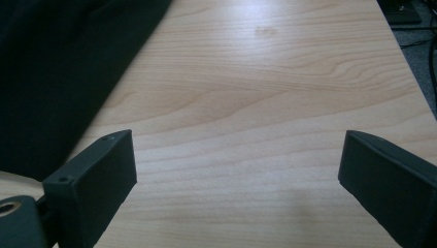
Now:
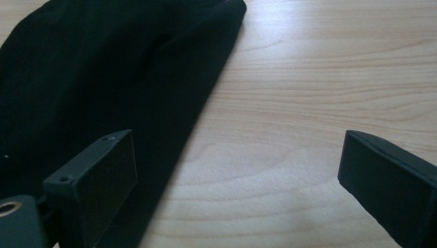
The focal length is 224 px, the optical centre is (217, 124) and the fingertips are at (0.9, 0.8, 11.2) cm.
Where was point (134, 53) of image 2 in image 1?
[68, 16]
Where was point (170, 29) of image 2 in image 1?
out of view
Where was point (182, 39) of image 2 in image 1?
[115, 6]
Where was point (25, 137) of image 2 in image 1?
out of view
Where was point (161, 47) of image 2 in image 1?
[94, 12]
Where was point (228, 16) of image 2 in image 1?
out of view
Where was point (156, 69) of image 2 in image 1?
[89, 32]
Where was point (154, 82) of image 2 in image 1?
[87, 43]
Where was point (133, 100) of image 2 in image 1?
[66, 59]
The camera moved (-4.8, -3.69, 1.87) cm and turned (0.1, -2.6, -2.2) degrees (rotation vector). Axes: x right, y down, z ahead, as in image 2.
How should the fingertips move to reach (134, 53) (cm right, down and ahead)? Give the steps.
Match in image 1: (68, 16)
Lens distortion: small
With the camera's turn undone = (68, 16) rotated by (-0.1, 2.6, 2.2) degrees = (86, 14)
Parallax in x = 86 − 134 = -48 px
Pixels from centre = 86 − 217 = -131 px
Depth = (focal length × move right − pixels from centre × move ahead) / parallax = (224 × (-4.8) − (-131) × 1.87) / (-48) = (-1075.2 − (-244.97)) / (-48) = -830.23 / (-48) = 17.3 cm
Right of the camera = (x − centre x) × depth / focal length = (134 − 217) × 17.3 / 224 = -6.4 cm
Down from the camera = (y − centre y) × depth / focal length = (53 − 124) × 17.3 / 224 = -5.5 cm
From the fingertips = (right, down, depth) − fingertips = (-6.4, -5.5, 17.3) − (0.9, 0.8, 11.2) = (-7.3, -6.3, 6.1) cm
If I closed now, would that point be between the fingertips? no
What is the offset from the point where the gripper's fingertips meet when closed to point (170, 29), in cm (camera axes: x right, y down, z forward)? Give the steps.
Match in image 1: out of view, so can't triangulate
Depth by eye ≈ 17.8 cm
Right of the camera = (x − centre x) × depth / focal length = (170 − 217) × 17.8 / 224 = -3.7 cm
Down from the camera = (y − centre y) × depth / focal length = (29 − 124) × 17.8 / 224 = -7.5 cm
From the fingertips = (right, down, depth) − fingertips = (-3.7, -7.5, 17.8) − (0.9, 0.8, 11.2) = (-4.6, -8.3, 6.6) cm
If I closed now, would that point be between the fingertips? no
